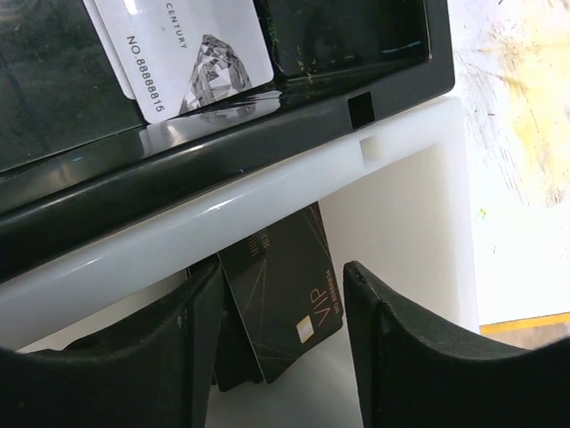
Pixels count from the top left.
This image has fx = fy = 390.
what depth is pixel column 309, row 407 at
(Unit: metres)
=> 0.159
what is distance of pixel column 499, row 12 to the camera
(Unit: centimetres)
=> 16.2
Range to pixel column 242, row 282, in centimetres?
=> 15.6
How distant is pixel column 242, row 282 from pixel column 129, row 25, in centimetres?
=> 9.8
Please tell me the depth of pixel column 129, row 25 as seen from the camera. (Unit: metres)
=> 0.128
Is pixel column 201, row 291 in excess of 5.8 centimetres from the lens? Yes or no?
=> Yes.
